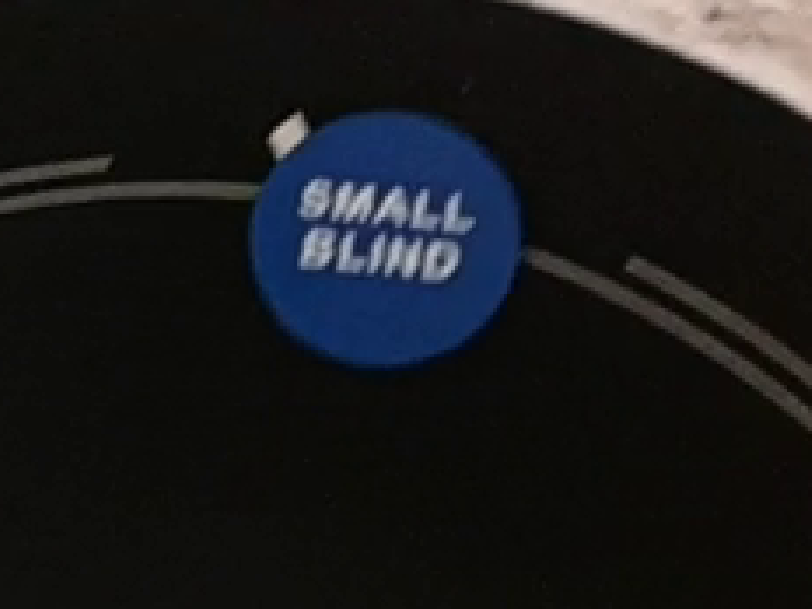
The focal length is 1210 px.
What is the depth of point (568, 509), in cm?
20.3
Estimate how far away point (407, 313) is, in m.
0.211
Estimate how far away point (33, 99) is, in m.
0.234
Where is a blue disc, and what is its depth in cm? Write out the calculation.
Location: (390, 236)
Edge pixels: (266, 299), (507, 178)
Size in the image = √((507 − 266)² + (299 − 178)²) = 270 px
True size ≈ 4.9 cm
Depth = focal length × true size ÷ size in the image = 1210 × 4.9 ÷ 270 = 22.0 cm
